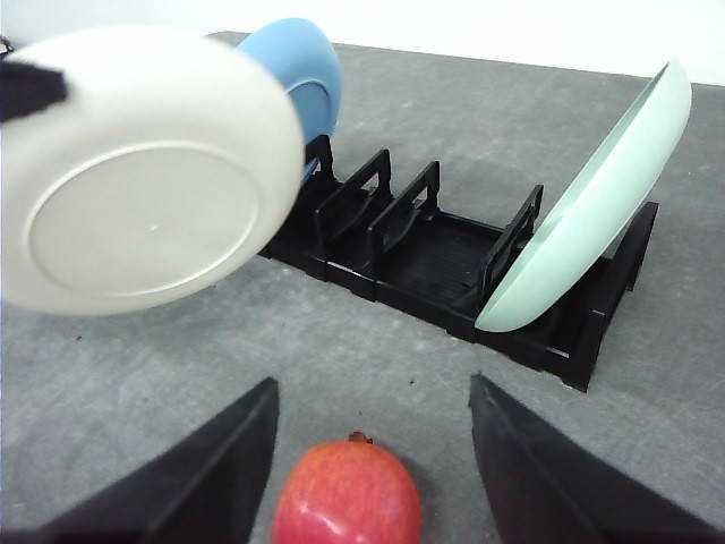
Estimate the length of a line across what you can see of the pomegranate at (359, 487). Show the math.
Real span: about 6.9 cm
Opposite edges: (283, 487), (416, 487)
Apparent span = 416 - 283 = 133 px
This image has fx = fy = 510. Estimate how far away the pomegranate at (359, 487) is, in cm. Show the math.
Depth = focal length * real span / apparent span = 510 * 6.9 / 133 = 26.5 cm
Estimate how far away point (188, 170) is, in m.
0.279
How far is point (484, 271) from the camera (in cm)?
34.5
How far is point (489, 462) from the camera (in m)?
0.107
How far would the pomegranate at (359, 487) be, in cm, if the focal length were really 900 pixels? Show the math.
Depth = focal length * real span / apparent span = 900 * 6.9 / 133 = 46.7 cm
